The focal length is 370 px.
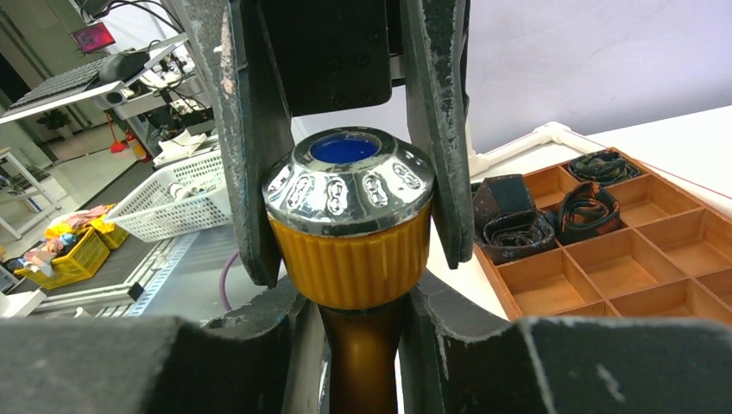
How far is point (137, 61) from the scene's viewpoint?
631 millimetres

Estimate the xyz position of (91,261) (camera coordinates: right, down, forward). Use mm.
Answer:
(-2062, 405, 2801)

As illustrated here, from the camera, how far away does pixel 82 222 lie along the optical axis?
9.792ft

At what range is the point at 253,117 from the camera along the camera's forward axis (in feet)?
0.312

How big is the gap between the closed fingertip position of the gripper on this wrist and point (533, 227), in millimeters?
403

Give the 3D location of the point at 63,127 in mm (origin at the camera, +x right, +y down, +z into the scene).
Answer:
(-4338, -1172, 5332)

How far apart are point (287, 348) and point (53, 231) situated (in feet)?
12.503

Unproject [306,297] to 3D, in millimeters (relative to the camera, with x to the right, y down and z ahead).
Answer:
(-14, 22, 91)

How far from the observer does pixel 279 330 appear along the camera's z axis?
0.066m

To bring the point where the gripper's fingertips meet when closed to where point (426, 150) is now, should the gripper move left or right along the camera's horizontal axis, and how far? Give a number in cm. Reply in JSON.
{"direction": "right", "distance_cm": 1.8}

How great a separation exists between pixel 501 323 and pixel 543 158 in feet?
2.263

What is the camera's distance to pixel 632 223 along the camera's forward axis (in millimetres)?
492

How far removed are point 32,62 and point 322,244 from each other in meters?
6.120

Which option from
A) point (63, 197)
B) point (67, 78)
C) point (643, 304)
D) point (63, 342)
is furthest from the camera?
point (63, 197)

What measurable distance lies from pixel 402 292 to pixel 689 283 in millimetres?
431

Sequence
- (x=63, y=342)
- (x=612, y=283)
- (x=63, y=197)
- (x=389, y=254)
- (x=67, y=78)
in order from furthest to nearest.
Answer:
1. (x=63, y=197)
2. (x=67, y=78)
3. (x=612, y=283)
4. (x=389, y=254)
5. (x=63, y=342)

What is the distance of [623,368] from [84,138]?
263.65 inches

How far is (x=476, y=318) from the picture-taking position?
7.6cm

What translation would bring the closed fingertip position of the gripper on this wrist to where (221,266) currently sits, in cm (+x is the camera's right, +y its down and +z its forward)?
(-28.3, 10.0, 59.2)

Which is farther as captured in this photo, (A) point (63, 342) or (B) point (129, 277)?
(B) point (129, 277)

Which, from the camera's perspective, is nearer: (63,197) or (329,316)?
(329,316)

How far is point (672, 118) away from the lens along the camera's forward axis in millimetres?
661

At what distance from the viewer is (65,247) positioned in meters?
2.779

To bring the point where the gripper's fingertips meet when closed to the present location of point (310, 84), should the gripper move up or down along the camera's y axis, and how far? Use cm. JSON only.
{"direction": "up", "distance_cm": 6.4}

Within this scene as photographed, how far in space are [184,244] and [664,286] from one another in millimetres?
870

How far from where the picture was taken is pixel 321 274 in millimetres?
85

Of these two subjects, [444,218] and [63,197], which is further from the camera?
[63,197]
